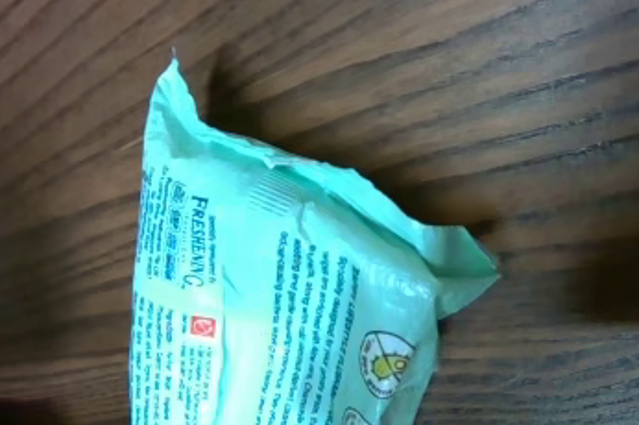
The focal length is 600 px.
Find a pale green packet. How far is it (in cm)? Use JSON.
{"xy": [298, 285], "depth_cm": 10.8}
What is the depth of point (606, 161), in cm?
10.6
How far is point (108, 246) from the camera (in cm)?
16.6
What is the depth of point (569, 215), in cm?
11.2
